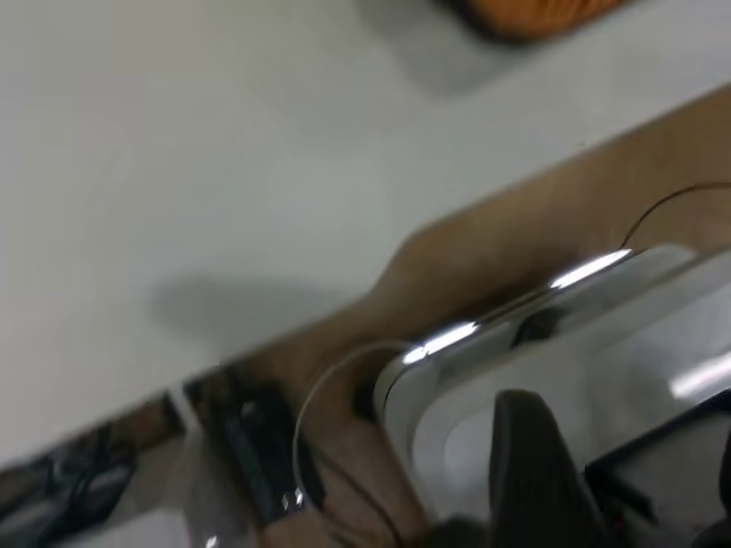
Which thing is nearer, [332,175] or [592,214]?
[332,175]

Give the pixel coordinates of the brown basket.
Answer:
(537, 15)

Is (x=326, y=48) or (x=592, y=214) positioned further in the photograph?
(x=592, y=214)

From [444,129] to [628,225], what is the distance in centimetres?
103.9

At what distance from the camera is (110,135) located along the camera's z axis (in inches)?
16.67

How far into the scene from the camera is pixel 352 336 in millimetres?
1290

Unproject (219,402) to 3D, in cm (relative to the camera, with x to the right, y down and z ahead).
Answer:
(-27.1, 21.3, 124.0)

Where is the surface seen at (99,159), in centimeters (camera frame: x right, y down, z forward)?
(-16.4, -7.4, 42.3)

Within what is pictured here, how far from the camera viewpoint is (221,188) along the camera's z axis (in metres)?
0.435

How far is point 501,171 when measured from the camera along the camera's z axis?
1.529ft

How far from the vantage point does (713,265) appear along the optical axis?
2.176 feet

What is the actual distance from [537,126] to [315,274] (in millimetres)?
178

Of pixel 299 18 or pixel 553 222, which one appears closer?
pixel 299 18

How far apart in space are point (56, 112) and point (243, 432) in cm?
87.6

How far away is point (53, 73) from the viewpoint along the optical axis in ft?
1.367

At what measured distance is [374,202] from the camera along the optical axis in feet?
1.483

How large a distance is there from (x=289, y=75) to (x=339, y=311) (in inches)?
5.99

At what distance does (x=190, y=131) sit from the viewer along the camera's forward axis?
1.414ft
